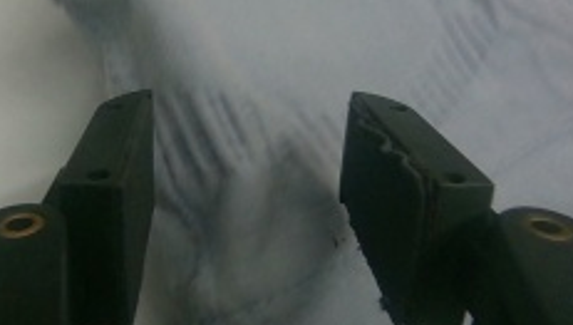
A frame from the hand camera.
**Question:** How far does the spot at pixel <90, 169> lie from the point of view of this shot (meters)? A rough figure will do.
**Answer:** 0.08

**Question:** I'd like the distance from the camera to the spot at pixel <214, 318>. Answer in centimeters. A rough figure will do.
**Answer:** 11

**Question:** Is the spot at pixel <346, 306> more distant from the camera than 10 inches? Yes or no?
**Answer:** No

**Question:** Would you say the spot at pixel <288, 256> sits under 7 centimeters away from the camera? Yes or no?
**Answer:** No

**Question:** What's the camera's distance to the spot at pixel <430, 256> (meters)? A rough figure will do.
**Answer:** 0.08

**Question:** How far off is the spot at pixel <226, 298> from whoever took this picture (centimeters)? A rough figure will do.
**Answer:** 12

